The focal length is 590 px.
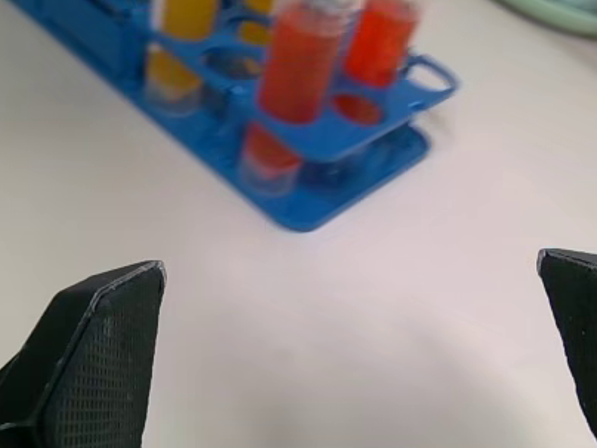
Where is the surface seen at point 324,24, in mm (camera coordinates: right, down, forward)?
(9, -72, 218)

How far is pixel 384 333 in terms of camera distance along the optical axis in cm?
24.2

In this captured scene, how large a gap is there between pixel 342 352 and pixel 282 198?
0.08 m

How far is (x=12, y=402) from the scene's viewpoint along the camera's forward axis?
6.1cm

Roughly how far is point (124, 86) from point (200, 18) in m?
0.06

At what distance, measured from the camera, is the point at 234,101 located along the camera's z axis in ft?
0.83

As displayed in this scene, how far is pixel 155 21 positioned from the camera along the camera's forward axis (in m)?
0.27

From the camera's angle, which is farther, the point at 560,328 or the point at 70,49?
the point at 70,49

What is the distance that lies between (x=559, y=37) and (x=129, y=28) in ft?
1.45

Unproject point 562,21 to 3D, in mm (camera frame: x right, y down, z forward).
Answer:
(240, -184, 541)

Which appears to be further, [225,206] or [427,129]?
[427,129]

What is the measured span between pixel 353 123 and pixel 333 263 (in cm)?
6.4

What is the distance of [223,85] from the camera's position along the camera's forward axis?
0.836 feet

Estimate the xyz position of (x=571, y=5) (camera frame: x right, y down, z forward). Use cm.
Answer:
(24.9, -19.9, 54.4)

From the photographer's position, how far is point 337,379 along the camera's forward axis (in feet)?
0.72

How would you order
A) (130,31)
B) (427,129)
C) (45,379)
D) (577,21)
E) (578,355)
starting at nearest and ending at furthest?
(45,379) < (578,355) < (130,31) < (427,129) < (577,21)

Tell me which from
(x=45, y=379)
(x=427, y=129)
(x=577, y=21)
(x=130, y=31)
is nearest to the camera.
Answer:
(x=45, y=379)

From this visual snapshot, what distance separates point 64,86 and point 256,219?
0.12 m

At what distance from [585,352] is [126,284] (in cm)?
7.0

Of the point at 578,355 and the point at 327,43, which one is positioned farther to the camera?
the point at 327,43

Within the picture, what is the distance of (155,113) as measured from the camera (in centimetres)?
29.6

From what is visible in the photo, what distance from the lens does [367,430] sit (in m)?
0.21

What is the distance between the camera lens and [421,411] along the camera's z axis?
0.22 meters
